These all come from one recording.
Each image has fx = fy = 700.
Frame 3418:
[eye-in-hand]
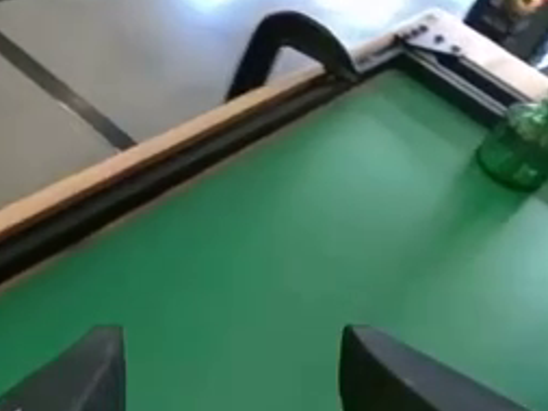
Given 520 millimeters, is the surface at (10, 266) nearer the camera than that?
Yes

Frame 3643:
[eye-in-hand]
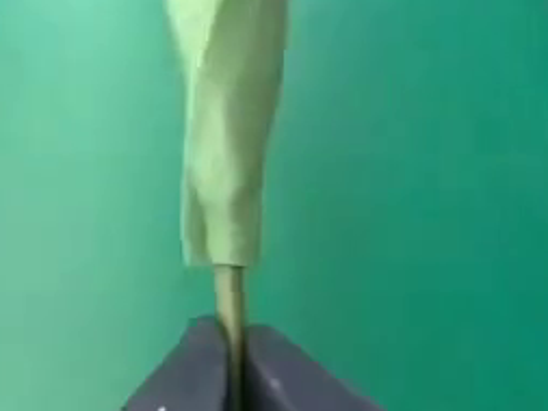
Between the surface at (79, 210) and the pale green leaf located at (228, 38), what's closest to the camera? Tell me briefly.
The pale green leaf located at (228, 38) is closest.

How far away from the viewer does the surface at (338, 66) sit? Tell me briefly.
The surface at (338, 66) sits about 241 millimeters away.

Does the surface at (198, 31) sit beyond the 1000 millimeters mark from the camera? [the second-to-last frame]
Yes

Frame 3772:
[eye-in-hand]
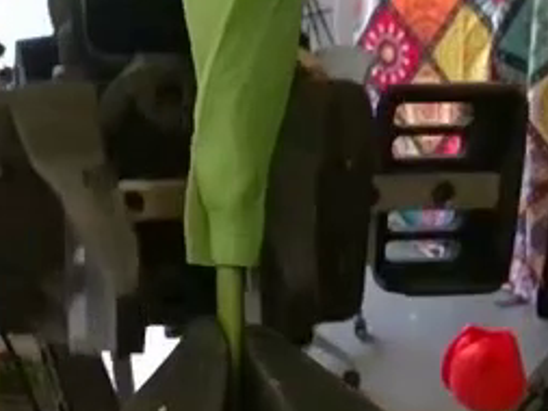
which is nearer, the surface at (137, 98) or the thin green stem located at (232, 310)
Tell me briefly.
The thin green stem located at (232, 310) sits closer.

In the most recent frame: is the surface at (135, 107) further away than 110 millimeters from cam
Yes

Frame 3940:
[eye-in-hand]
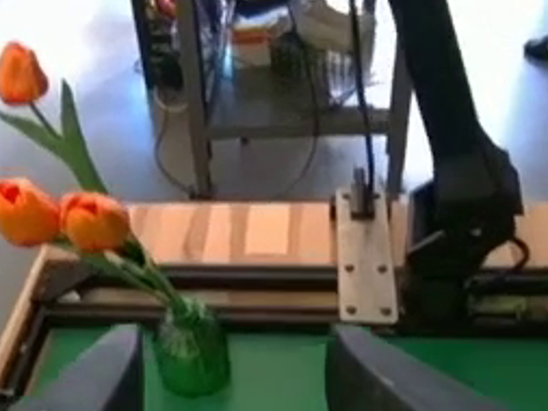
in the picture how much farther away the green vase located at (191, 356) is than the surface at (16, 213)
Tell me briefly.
Looks like 235 millimeters.

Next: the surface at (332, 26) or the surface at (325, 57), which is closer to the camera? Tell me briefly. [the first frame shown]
Looks like the surface at (325, 57).

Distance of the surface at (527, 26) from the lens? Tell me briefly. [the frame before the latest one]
Close to 2571 millimeters.

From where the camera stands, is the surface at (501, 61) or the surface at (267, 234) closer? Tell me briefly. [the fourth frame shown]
The surface at (267, 234), it seems.

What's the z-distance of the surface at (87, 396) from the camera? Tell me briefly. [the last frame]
Looks like 77 millimeters.

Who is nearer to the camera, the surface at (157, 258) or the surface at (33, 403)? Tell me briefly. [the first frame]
The closer one is the surface at (33, 403).

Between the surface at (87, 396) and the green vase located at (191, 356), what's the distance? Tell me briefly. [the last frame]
Roughly 512 millimeters.

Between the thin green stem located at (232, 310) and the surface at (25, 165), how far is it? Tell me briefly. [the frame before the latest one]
Looks like 76 millimeters.

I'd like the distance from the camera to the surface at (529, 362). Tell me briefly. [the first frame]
Somewhere near 489 millimeters.

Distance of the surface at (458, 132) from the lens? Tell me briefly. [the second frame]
The depth is 237 millimeters.

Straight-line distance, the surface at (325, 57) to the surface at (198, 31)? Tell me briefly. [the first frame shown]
About 1826 millimeters, straight-line.

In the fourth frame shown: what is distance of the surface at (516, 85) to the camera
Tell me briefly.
It's about 2656 millimeters away.

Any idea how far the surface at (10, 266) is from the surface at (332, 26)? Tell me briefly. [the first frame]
Estimated: 2516 millimeters.

